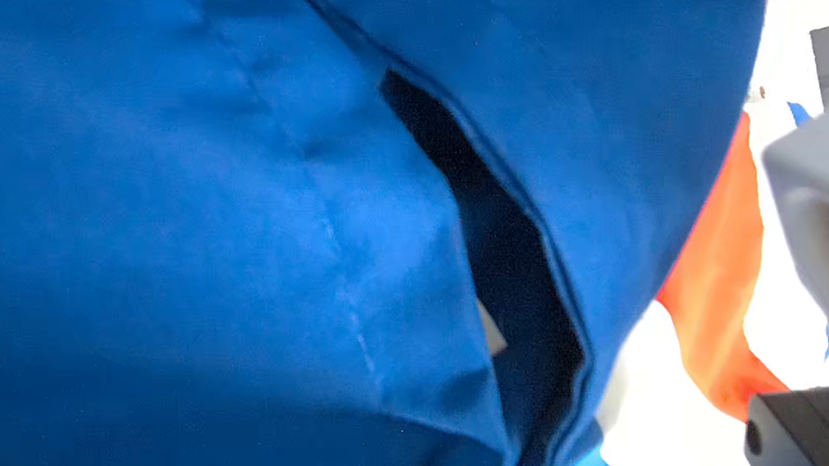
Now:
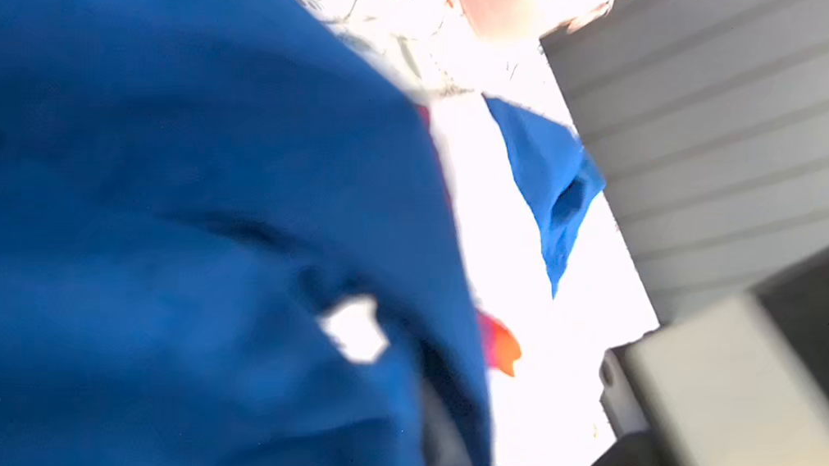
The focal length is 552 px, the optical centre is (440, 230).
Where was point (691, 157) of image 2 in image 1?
out of view
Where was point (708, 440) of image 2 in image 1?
moved
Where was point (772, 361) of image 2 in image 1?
moved
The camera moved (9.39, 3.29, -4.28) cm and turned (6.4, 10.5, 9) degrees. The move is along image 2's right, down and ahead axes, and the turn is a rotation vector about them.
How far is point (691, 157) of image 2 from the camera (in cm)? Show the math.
Same point in image 1: out of view, so can't triangulate
Estimated depth ≈ 64.8 cm
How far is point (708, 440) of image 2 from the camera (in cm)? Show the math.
Same point in image 1: it moved, so can't triangulate
Estimated depth ≈ 7.3 cm
